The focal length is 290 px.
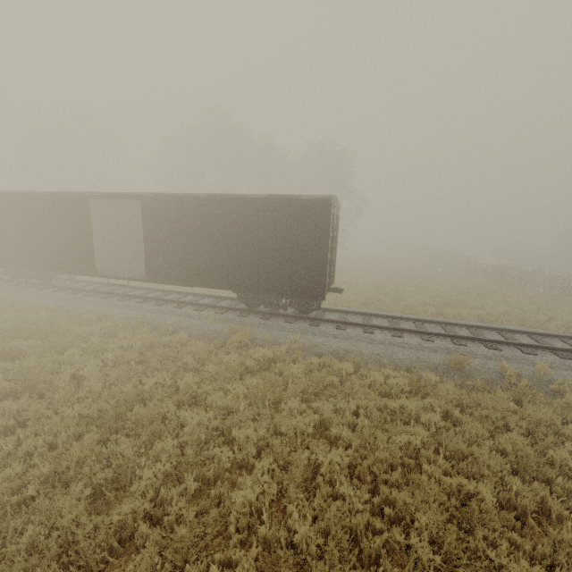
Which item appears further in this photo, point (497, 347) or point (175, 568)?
point (497, 347)

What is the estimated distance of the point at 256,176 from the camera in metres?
31.9

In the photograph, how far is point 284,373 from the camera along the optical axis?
26.6 ft

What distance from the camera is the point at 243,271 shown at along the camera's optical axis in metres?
11.4

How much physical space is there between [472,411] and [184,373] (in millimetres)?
7472

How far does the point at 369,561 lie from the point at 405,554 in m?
0.63

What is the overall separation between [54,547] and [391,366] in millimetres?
8109

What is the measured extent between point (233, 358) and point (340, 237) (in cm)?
2824

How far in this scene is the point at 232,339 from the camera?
993cm

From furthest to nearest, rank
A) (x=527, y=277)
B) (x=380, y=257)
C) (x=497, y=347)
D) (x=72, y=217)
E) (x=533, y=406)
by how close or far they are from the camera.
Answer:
(x=380, y=257)
(x=527, y=277)
(x=72, y=217)
(x=497, y=347)
(x=533, y=406)

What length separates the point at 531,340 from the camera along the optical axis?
35.1 ft

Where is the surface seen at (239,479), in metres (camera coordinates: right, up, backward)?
(-0.78, -3.27, -4.84)

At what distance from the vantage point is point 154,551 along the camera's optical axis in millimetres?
3758

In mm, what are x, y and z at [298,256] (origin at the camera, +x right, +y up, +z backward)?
(450, 1116, -10664)

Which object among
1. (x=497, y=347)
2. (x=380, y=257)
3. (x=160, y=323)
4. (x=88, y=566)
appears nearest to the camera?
(x=88, y=566)

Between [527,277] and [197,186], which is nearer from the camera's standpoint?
[527,277]

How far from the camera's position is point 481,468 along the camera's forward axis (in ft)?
17.1

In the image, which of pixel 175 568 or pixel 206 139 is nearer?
pixel 175 568
